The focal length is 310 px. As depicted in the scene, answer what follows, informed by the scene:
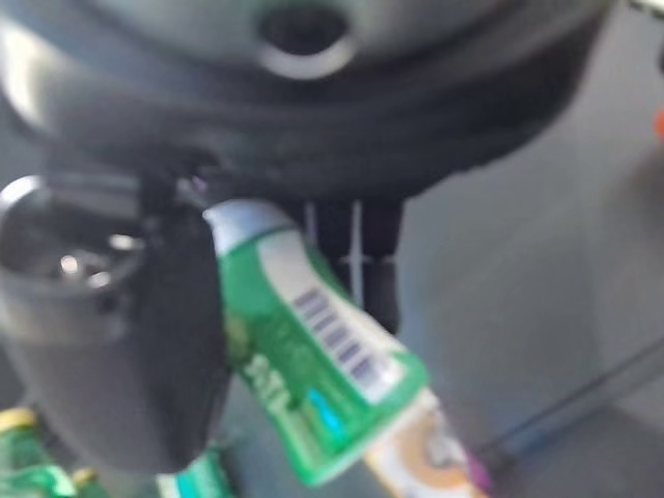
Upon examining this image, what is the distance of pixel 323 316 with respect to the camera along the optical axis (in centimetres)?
7.5

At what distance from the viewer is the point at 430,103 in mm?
53

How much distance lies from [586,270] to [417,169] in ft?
0.77

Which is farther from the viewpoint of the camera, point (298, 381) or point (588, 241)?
point (588, 241)

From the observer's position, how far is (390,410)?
0.07 m

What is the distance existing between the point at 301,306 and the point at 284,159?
35 mm

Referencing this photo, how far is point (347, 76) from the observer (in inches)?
1.99

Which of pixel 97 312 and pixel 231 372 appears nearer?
pixel 97 312

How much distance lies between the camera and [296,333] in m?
0.07

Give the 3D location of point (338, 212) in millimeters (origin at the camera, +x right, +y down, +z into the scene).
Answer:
(3, -17, 108)

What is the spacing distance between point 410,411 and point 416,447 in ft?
0.08

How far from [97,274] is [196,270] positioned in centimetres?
1.6

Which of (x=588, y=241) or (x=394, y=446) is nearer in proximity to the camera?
(x=394, y=446)

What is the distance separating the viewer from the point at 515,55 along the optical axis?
4.8 cm

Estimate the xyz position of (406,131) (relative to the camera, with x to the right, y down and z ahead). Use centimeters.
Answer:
(1.4, -2.3, 5.6)

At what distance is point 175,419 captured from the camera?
0.06 metres

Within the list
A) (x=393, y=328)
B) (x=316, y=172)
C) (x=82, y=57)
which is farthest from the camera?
(x=393, y=328)

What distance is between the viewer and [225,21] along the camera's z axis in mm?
43

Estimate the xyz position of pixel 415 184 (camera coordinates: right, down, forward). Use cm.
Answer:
(1.9, -1.7, 7.2)

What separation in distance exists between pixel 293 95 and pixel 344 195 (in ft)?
0.11

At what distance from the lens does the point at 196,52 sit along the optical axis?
4.5 cm

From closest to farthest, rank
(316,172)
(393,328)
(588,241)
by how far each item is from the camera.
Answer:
(316,172) → (393,328) → (588,241)

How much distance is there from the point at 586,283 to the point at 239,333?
25.6 centimetres
